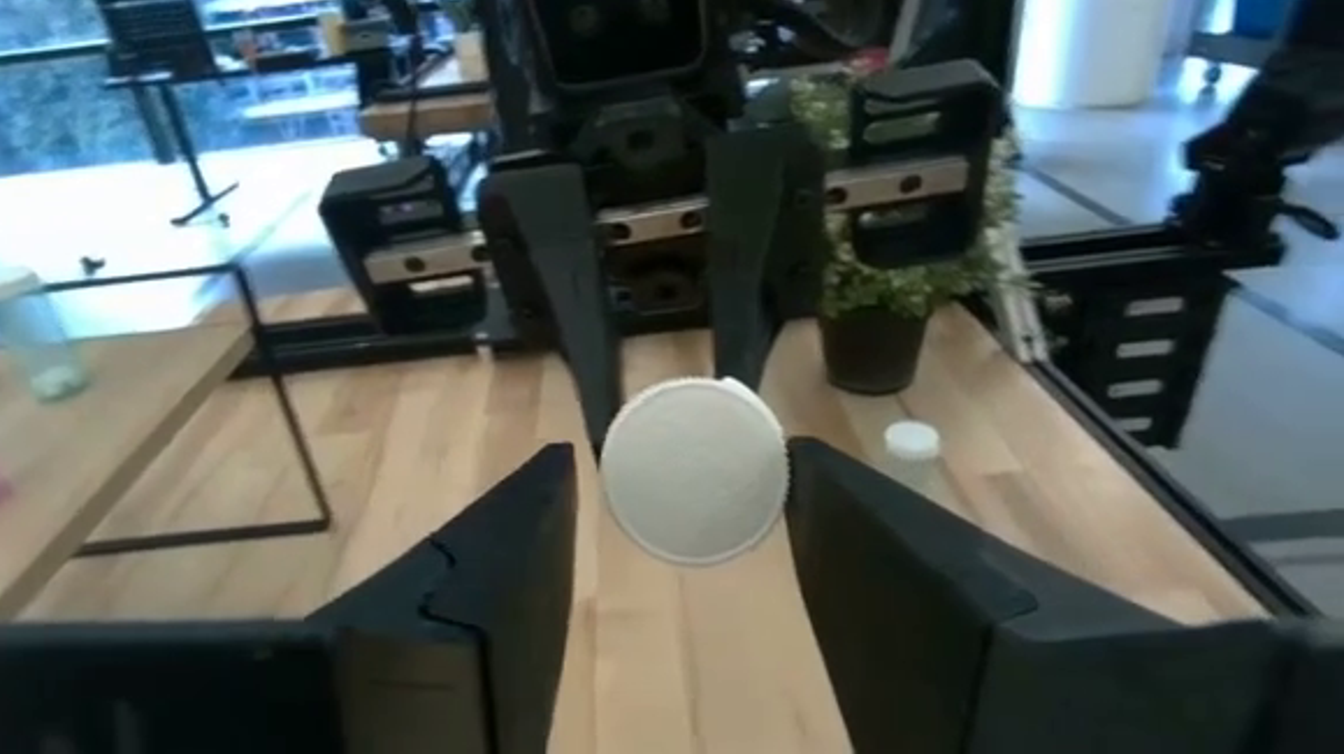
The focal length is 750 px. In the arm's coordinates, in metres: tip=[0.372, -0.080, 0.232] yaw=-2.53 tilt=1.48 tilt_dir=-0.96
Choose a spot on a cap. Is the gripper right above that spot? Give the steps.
Cap: at (692, 469)
Going straight down, the gripper lands at: (678, 474)
Gap right in the image ≈ 0.002 m
Gap up in the image ≈ -0.006 m
Image right, in the arm's axes = (cos(yaw), sin(yaw)) = (cos(-2.53), sin(-2.53)) = (-0.819, -0.574)
Image up, in the arm's axes = (-sin(yaw), cos(yaw)) = (0.574, -0.819)
Move = gap right × image right + gap up × image up = 0.002 × (-0.819, -0.574) + (-0.006) × (0.574, -0.819) = (-0.005, 0.004) m
Goal = tip + move = (0.372, -0.080) + (-0.005, 0.004) = (0.367, -0.076) m
Length of the move = √((-0.005)² + 0.004²) = 0.006 m
Lined up (within 0.02 m)? 0.006 < 0.02, so yes
